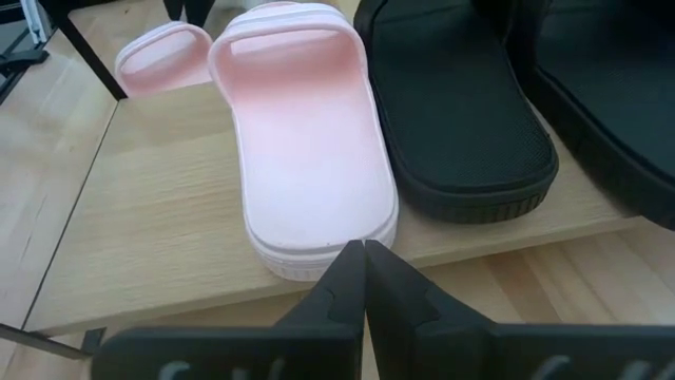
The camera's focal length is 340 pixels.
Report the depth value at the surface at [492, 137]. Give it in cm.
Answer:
About 17.7 centimeters.
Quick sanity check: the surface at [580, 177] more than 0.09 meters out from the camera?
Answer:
yes
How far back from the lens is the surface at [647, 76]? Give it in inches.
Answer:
About 7.7 inches.
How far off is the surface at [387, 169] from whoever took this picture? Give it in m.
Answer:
Close to 0.173 meters.
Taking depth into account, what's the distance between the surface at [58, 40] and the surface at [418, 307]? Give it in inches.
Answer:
Around 26.1 inches.
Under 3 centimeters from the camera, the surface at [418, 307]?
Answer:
no
